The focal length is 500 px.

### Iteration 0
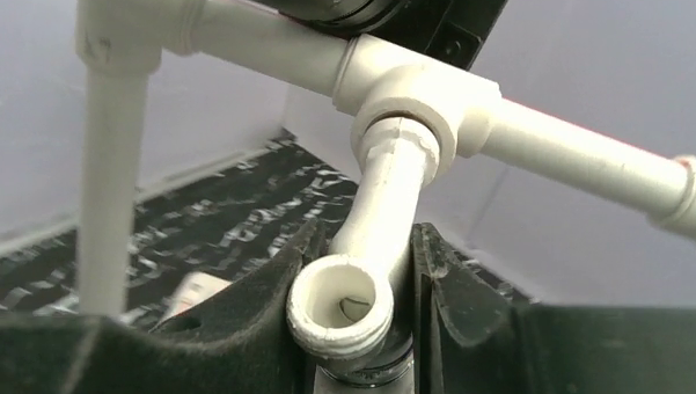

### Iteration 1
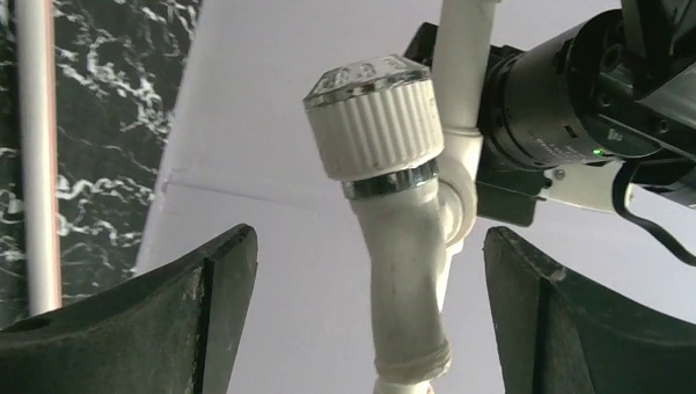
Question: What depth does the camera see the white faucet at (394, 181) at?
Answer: 13.6 cm.

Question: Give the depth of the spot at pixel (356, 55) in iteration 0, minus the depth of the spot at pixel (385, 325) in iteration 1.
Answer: 5.0 cm.

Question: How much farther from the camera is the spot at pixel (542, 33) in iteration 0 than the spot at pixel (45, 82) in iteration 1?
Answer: 15.4 cm.

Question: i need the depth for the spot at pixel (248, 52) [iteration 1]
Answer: 80.5 cm.

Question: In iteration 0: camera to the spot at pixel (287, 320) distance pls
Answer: 10.0 cm.

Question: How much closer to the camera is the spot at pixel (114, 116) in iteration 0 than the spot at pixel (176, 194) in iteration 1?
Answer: 56.4 cm.

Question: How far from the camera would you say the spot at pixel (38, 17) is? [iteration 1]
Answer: 44.8 cm.

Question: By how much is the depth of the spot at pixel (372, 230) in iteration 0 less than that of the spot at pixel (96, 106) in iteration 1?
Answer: 45.4 cm.

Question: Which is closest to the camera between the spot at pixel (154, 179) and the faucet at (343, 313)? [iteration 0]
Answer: The faucet at (343, 313).

